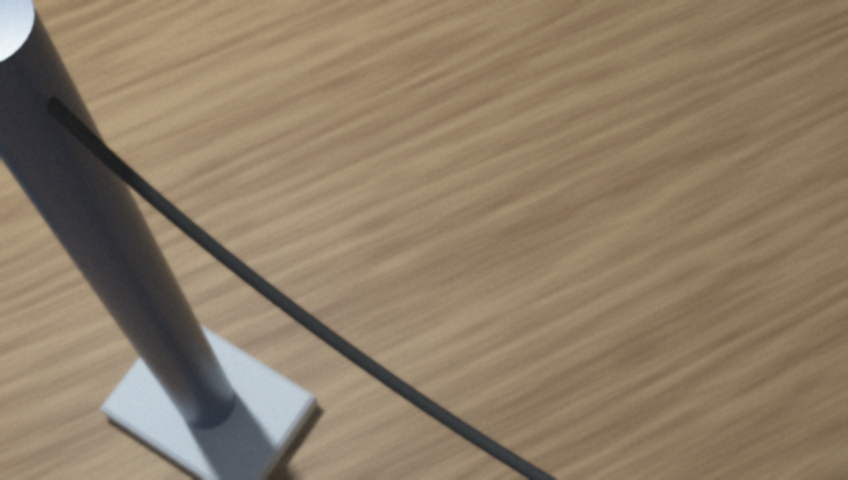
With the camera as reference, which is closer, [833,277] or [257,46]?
[833,277]

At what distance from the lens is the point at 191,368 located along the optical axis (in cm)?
47.0

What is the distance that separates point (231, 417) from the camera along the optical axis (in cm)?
54.3

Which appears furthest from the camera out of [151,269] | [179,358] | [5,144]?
[179,358]

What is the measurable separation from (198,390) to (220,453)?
0.055 m

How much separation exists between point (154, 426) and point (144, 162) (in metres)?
0.153

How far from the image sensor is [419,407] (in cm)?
32.3

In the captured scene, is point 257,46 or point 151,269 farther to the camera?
point 257,46

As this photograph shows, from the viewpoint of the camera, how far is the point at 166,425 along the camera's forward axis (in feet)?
1.776

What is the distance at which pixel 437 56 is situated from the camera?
0.646 metres

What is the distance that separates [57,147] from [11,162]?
14 millimetres

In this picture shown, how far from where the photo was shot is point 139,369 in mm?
553

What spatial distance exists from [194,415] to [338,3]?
26.4cm

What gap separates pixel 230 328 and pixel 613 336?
192 mm

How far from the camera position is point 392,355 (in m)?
0.571

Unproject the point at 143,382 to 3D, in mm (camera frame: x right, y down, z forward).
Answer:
(-134, 68, 550)

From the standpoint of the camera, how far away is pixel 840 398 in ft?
1.834

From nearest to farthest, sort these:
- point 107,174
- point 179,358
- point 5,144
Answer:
point 5,144, point 107,174, point 179,358

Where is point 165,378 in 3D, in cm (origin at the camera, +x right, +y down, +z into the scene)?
(-10.6, 5.7, 47.2)

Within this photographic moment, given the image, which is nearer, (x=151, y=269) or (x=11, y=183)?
(x=151, y=269)

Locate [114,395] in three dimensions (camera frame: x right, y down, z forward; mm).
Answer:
(-148, 74, 548)

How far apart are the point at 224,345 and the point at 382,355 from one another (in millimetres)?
78

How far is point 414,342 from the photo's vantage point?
574 millimetres
